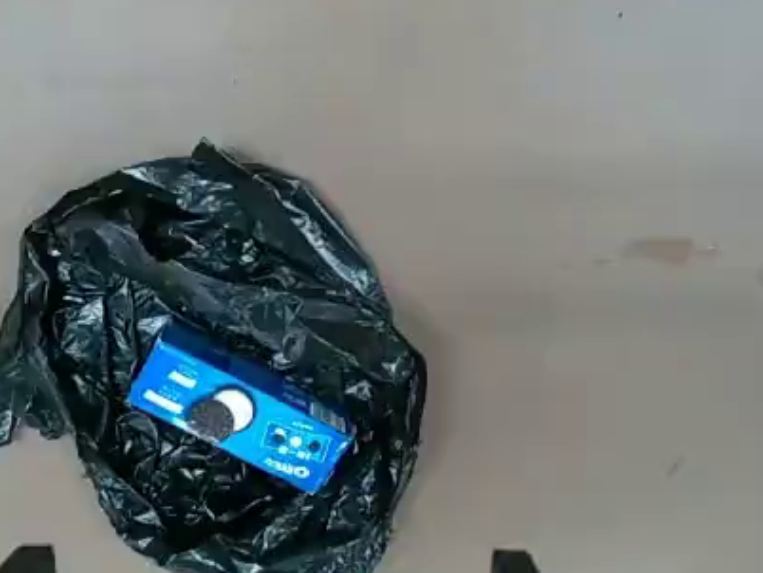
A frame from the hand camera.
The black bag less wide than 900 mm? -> yes
